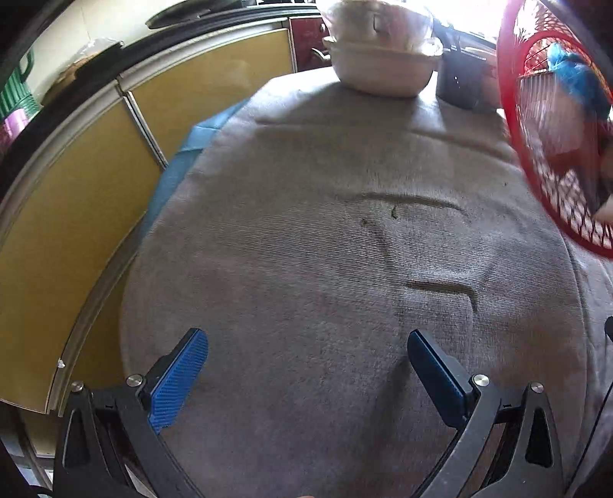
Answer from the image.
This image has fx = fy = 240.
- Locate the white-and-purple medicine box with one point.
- Not in view.
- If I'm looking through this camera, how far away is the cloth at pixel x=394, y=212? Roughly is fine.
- 6 inches.
